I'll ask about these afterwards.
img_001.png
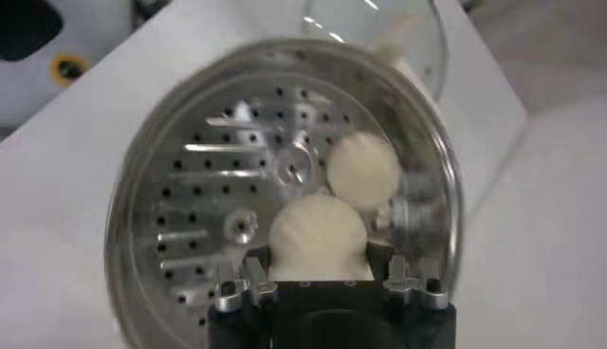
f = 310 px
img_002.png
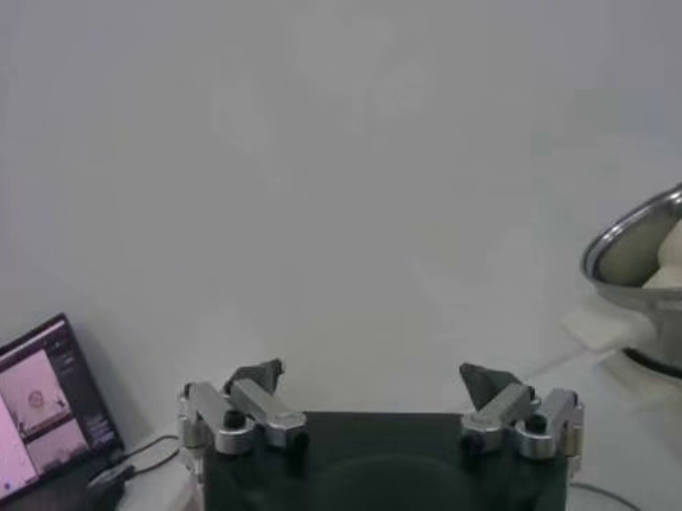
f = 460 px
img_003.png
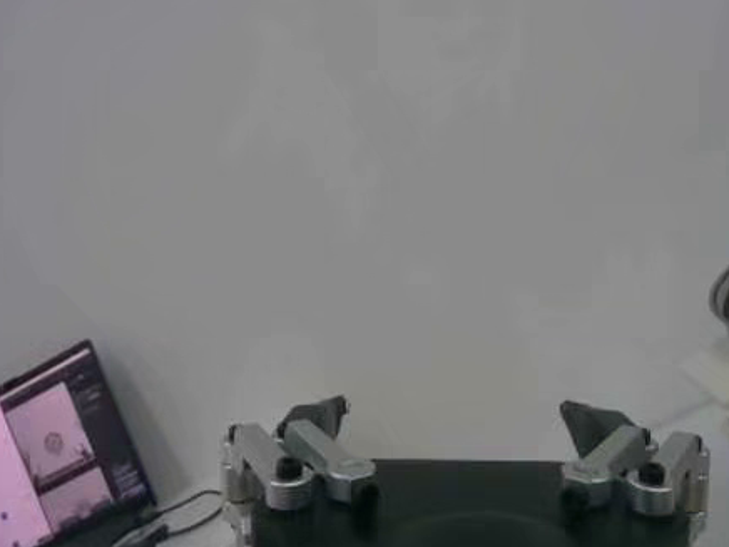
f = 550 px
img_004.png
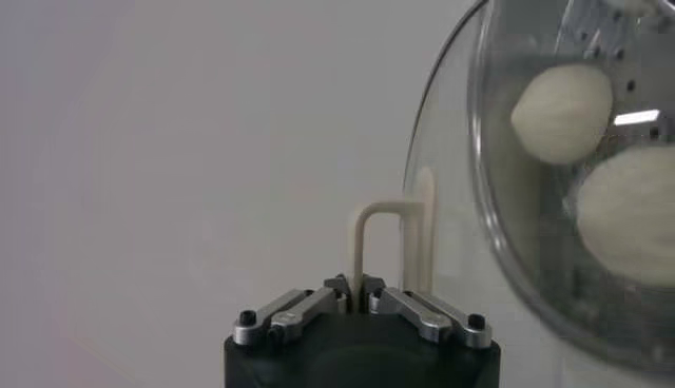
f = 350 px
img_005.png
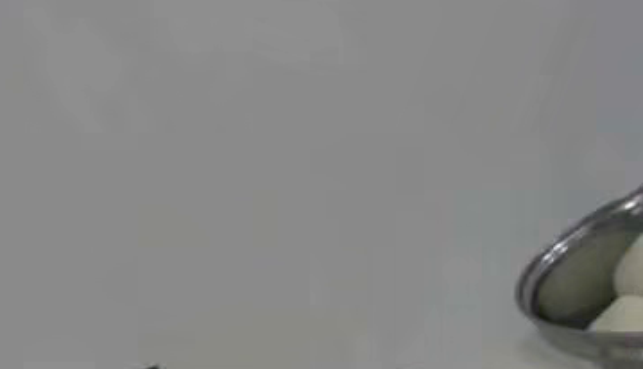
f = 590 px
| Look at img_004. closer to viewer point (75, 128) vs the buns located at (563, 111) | The buns located at (563, 111) |
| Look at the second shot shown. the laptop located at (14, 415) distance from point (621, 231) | 0.987 m |
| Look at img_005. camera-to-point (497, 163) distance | 0.698 m |
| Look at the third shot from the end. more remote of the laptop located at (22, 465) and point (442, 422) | The laptop located at (22, 465) |
